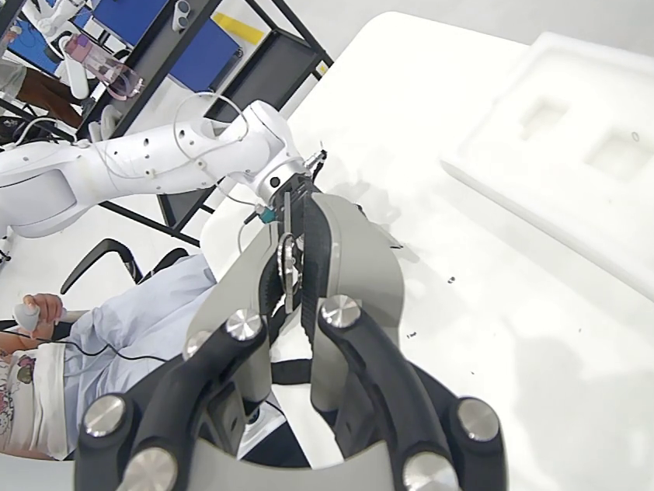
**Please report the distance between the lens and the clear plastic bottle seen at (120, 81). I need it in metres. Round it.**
about 1.07 m

